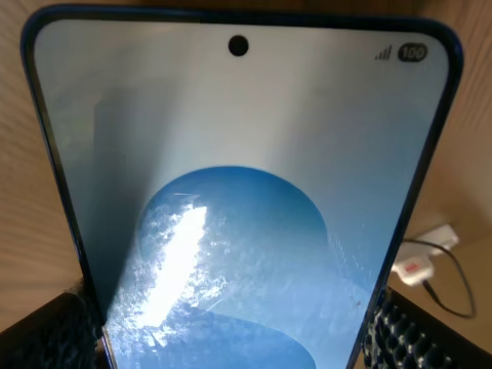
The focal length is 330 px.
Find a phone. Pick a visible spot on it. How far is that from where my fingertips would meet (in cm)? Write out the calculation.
Where the fingertips would meet: pixel (232, 302), depth ≈ 9.5 cm
Phone: pixel (243, 124), depth ≈ 6.7 cm
Ahead = object depth − fingertip depth = 6.7 − 9.5 = -2.8 cm
Right of the fingertips ≈ 0.3 cm
Down from the fingertips ≈ -4.6 cm
Straight-line distance = √(ahead² + right² + down²) = √((-2.8)² + 0.3² + (-4.6)²) = 5.4 cm
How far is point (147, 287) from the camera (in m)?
0.087
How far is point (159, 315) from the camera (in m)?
0.092
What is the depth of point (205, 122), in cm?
6.7
